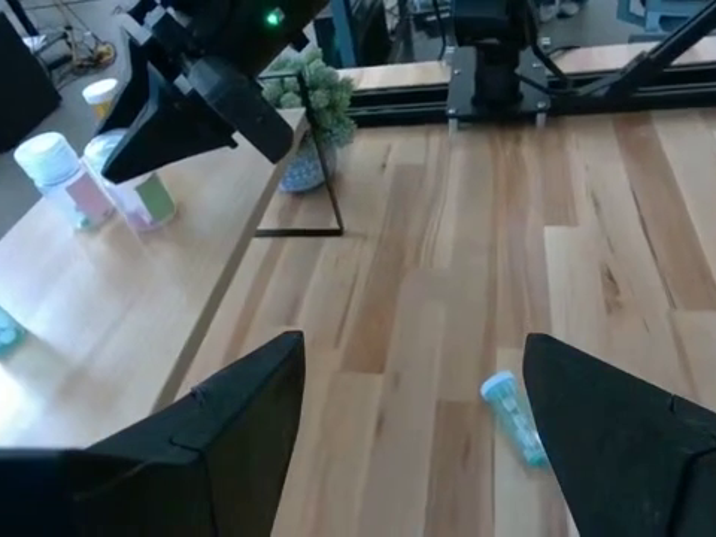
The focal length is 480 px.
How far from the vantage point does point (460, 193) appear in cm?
52.6

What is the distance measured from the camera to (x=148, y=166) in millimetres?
283

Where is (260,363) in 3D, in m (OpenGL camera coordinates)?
(-0.017, -0.017, -0.086)

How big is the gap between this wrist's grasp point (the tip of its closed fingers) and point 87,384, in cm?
21.5

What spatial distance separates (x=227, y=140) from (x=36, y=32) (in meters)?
4.83

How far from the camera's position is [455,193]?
20.75 inches

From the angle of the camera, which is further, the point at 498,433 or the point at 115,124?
the point at 498,433

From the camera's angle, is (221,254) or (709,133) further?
(709,133)

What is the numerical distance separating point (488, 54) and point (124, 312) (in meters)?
0.49

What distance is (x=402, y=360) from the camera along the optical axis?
395mm

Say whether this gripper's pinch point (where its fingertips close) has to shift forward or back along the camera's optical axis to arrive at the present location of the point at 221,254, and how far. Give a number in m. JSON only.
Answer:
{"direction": "forward", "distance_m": 0.194}

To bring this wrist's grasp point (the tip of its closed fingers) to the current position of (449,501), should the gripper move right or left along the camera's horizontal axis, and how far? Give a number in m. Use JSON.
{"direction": "right", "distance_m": 0.045}

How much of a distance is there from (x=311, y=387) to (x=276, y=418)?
0.32 meters

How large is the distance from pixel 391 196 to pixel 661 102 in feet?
1.12

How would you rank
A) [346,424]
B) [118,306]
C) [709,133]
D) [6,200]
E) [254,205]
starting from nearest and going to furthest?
[118,306]
[254,205]
[346,424]
[709,133]
[6,200]

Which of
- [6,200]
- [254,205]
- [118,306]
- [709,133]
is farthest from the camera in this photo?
[6,200]

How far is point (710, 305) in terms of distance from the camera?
0.37 metres

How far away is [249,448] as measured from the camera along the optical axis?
0.07 metres

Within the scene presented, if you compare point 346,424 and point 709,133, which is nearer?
point 346,424

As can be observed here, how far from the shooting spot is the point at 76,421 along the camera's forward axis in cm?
23.8

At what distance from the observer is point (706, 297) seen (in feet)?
1.23

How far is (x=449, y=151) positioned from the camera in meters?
0.58

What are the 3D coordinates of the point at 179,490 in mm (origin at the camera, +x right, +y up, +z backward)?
(-18, -23, -50)

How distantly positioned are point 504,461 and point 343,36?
1661 millimetres

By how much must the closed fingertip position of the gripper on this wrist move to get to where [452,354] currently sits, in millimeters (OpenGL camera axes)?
(62, -50, -280)

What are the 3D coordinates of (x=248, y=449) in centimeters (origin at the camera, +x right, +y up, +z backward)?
(-1.6, -2.6, -7.0)

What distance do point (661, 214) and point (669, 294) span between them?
0.10m
